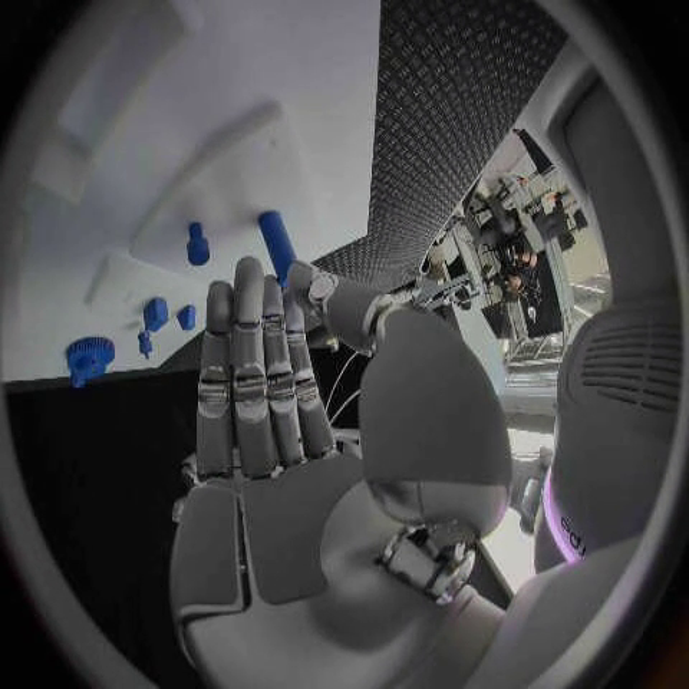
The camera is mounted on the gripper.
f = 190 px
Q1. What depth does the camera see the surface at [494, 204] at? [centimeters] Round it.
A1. 131 centimetres

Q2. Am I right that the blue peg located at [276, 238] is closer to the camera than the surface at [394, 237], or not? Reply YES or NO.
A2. YES

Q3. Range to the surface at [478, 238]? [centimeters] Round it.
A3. 159 centimetres

